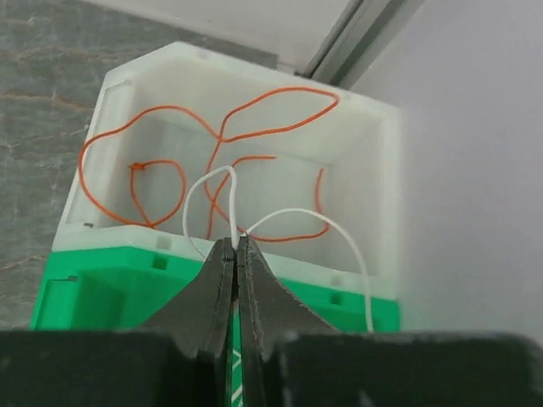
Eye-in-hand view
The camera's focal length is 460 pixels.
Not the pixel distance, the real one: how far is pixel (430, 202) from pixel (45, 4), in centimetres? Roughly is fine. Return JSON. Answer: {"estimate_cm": 30}
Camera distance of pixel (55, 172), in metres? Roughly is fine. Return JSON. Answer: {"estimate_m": 0.29}
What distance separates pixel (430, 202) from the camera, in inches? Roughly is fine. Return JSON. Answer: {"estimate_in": 9}
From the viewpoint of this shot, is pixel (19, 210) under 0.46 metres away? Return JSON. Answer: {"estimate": true}
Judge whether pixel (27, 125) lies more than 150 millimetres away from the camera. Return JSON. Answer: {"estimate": true}
